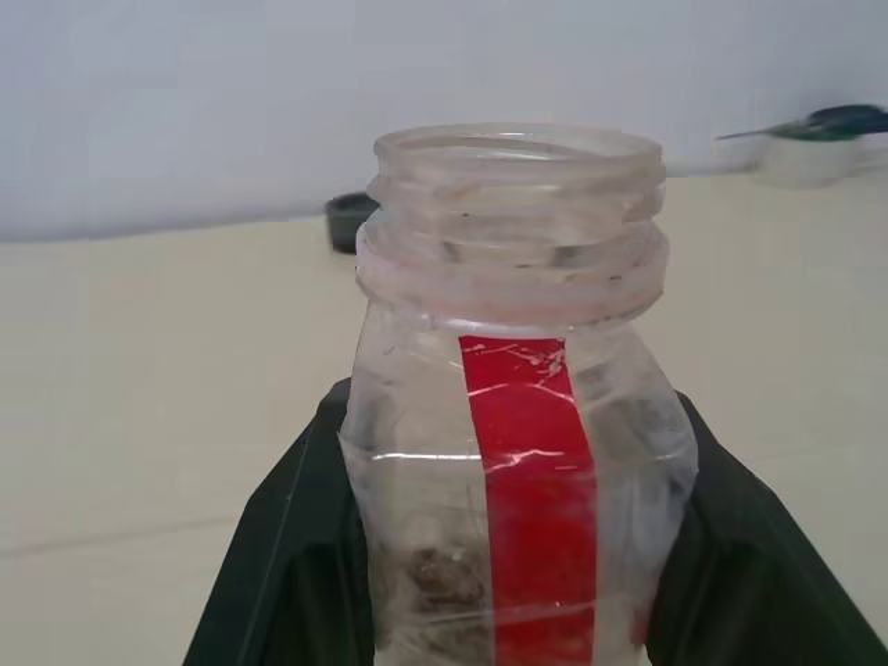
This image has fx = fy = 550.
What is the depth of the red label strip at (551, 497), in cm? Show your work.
True size ≈ 1.2 cm
Edge pixels: (487, 505), (596, 493)
Apparent size = sqrt((596 - 487)^2 + (505 - 493)^2) = 110 px
Depth = focal length * true size / apparent size = 550 * 1.2 / 110 = 6.0 cm
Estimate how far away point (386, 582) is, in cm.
6.5
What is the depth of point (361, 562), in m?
0.064
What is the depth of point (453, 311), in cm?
6.8
